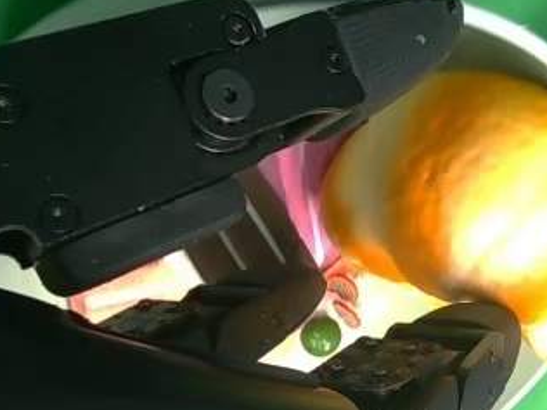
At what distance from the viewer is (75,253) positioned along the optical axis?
0.079 metres

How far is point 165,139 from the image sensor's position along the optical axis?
0.082 meters

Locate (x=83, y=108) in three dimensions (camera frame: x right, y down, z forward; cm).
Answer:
(-2.0, -1.0, 7.8)

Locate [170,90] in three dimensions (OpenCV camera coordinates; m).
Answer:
(-0.012, -0.013, 0.083)

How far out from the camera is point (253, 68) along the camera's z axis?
87 mm

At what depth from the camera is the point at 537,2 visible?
0.814 ft

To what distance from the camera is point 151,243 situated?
0.082 m

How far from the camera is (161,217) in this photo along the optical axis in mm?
83

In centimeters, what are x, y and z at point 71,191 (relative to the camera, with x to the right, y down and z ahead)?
(-2.1, -0.1, 7.6)

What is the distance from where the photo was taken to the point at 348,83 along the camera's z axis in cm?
9.5

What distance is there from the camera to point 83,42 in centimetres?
7.8

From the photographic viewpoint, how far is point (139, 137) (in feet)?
0.264
